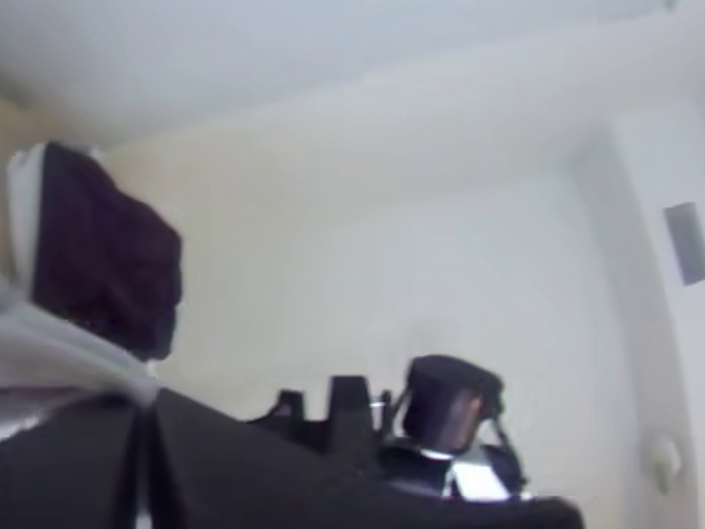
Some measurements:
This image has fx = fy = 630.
Looking through the camera, point column 575, row 201 is about 7.1 feet away.
As far as I can tell, point column 380, row 315 is 6.7 feet from the camera.
In terms of distance to the camera, between point column 171, row 157 and point column 195, row 315 the larger belongs to point column 195, row 315.
Point column 375, row 287 appears at a camera distance of 6.8 feet.
The distance between the lens and point column 48, row 270 is 1.8 feet.
The distance from the camera to point column 111, row 215 comes out to 2.1 feet.
